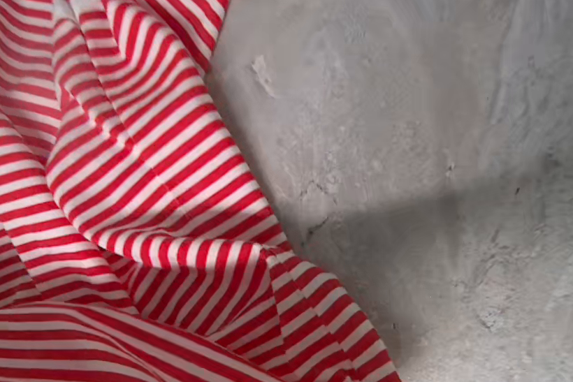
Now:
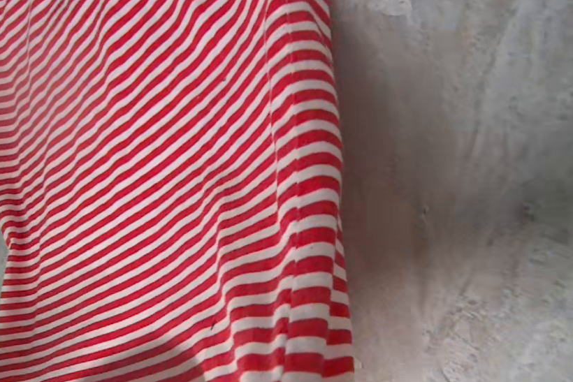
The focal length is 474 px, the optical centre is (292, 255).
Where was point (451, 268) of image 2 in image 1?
[481, 218]
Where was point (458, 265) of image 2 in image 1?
[488, 214]
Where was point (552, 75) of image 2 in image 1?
[565, 35]
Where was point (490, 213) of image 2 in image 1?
[517, 162]
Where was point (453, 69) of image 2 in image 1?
[471, 34]
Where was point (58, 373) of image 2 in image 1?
out of view
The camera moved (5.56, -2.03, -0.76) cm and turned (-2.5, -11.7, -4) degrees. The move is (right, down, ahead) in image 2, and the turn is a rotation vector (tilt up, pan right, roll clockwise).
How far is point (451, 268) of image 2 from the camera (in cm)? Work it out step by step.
Match in image 1: (481, 218)
Lens distortion: small
With the camera's turn undone = (481, 218) rotated by (2.5, 11.7, 4) degrees = (609, 210)
Disparity in x = 609 - 451 = 158 px
Pixels from centre = 609 - 292 = 317 px
Depth = (focal length · move right - pixels from centre · move ahead) / disparity = (474 · 5.56 - 317 · (-0.76)) / 158 = (2635.44 - (-240.92)) / 158 = 2876.36 / 158 = 18.2 cm
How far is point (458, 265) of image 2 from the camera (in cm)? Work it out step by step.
Match in image 1: (488, 214)
Lens distortion: small
With the camera's turn undone = (488, 214) rotated by (2.5, 11.7, 4) degrees = (618, 206)
Disparity in x = 618 - 458 = 160 px
Pixels from centre = 618 - 292 = 326 px
Depth = (focal length · move right - pixels from centre · move ahead) / disparity = (474 · 5.56 - 326 · (-0.76)) / 160 = (2635.44 - (-247.76)) / 160 = 2883.2 / 160 = 18.0 cm
